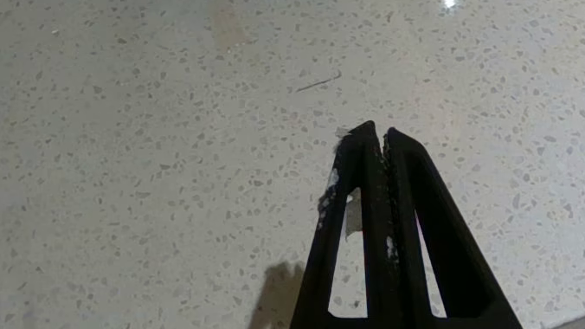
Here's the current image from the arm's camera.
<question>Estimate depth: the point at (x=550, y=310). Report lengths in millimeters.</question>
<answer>The depth is 238 mm.</answer>
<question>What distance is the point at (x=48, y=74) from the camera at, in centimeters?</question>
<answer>31.1 cm or so.</answer>
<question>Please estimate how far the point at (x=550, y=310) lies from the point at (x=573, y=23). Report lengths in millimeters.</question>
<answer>About 161 mm.</answer>
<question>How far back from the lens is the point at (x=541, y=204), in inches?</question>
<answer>Around 10.2 in.</answer>
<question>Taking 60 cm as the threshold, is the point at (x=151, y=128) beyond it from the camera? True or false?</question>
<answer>False</answer>
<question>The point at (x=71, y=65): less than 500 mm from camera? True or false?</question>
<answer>True</answer>
